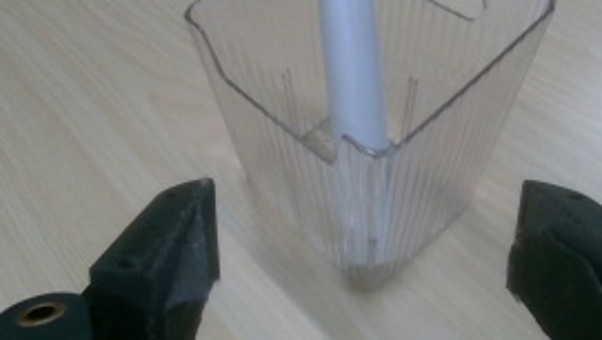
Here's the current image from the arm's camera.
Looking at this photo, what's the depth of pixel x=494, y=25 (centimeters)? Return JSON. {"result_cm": 18.5}
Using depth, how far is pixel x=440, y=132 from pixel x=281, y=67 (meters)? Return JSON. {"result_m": 0.114}
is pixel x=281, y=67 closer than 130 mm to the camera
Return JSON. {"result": false}
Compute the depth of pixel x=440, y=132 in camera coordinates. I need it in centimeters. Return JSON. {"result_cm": 15.2}
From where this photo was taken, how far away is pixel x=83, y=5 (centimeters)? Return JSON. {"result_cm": 39.8}
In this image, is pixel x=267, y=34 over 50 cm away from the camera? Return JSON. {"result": false}
